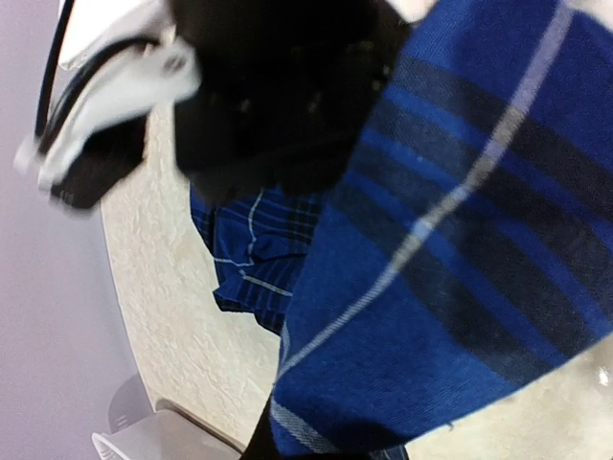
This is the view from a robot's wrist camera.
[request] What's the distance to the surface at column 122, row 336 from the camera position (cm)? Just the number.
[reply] 52.1
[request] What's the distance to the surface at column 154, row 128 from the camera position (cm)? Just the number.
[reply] 35.7
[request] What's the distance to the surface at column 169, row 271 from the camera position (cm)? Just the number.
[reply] 38.9
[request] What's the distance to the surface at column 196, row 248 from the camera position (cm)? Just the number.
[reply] 35.2
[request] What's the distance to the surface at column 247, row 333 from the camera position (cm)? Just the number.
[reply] 33.8
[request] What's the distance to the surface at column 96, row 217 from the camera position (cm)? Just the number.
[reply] 48.1
